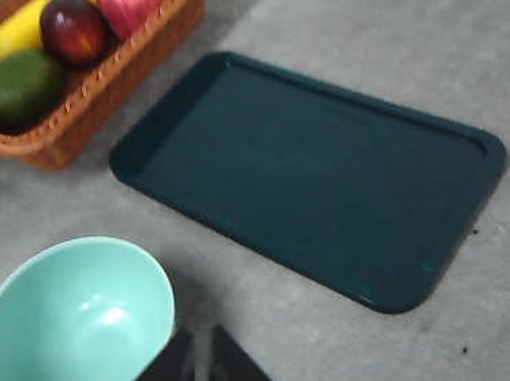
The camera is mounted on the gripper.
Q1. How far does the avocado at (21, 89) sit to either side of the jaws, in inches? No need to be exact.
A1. Left by 6 in.

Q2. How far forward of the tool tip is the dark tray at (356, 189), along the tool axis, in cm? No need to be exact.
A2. ~31 cm.

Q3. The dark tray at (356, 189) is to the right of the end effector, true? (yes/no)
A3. Yes.

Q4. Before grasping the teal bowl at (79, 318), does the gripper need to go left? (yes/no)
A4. Yes.

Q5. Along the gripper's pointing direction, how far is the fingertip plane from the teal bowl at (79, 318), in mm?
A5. ~251 mm.

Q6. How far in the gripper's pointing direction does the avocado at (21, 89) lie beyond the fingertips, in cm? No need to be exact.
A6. ~41 cm.

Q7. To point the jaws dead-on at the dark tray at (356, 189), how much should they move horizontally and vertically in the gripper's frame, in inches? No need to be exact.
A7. Right by 4 in, then down by 3 in.

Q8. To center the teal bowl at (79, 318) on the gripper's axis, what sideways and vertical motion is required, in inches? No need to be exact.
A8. Left by 3 in, then down by 6 in.

